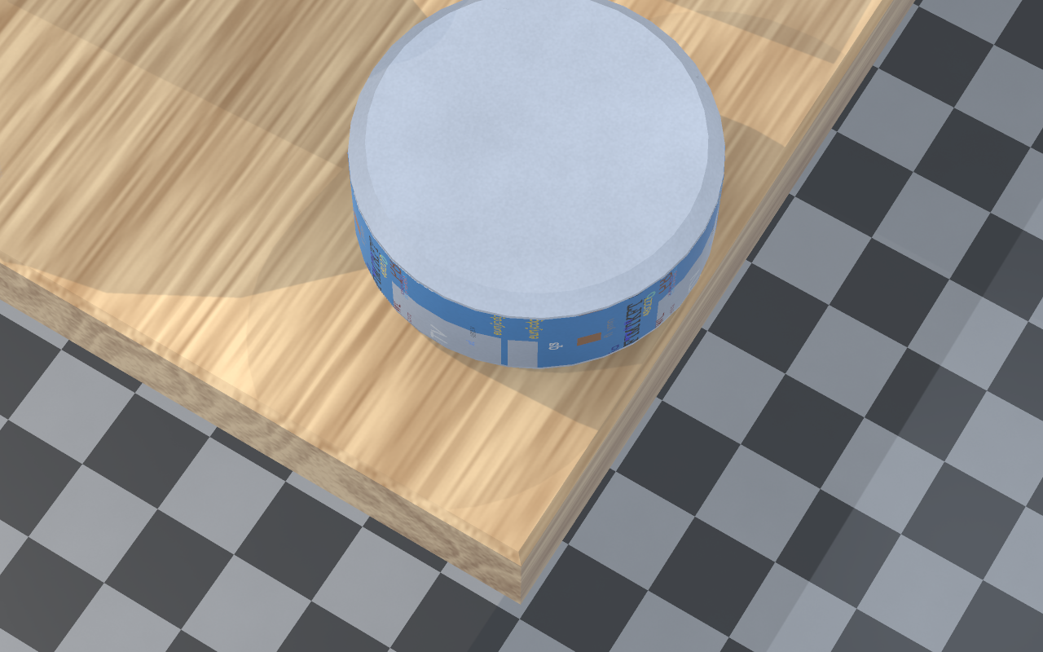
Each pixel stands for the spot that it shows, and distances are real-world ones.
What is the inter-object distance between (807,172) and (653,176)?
852mm

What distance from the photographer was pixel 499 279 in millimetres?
613

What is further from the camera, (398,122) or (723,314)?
(723,314)

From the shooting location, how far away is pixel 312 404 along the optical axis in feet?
2.095

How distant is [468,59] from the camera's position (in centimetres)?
63.7

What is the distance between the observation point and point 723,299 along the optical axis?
1.435 metres

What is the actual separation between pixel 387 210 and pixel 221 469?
788mm

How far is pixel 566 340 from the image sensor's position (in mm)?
626

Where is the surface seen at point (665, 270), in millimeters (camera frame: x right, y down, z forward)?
(32, -12, 618)

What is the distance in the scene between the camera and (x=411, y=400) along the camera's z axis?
63.9cm

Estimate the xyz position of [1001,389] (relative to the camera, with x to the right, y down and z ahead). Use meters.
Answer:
(0.242, 0.032, 1.415)

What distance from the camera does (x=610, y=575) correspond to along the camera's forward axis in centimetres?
137.1

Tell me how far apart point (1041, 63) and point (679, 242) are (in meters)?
0.918

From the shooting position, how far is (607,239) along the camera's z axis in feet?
2.027

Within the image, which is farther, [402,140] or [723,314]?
[723,314]

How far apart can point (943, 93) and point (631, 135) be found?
0.885m

